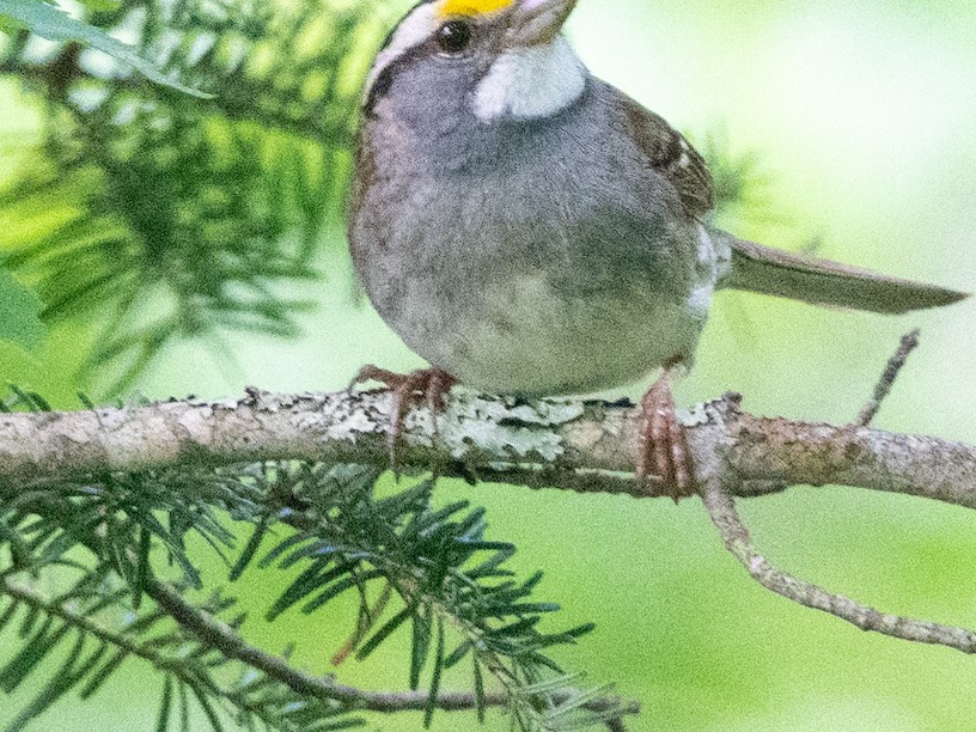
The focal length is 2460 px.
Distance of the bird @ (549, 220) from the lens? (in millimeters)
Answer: 436 mm
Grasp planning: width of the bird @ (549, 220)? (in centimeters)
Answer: 8 cm
